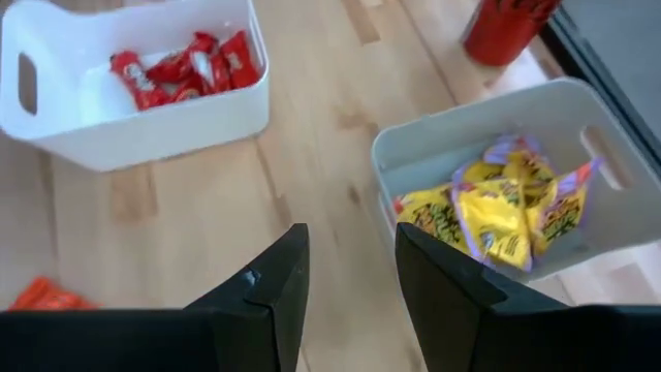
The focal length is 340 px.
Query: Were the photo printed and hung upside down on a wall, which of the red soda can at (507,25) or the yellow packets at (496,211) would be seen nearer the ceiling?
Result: The yellow packets
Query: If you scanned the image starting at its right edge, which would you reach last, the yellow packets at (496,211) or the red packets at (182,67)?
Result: The red packets
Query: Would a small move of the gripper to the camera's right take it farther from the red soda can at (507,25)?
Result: No
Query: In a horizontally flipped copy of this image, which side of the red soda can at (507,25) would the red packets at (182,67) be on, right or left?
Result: Right
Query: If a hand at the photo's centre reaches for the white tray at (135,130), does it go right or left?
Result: Left
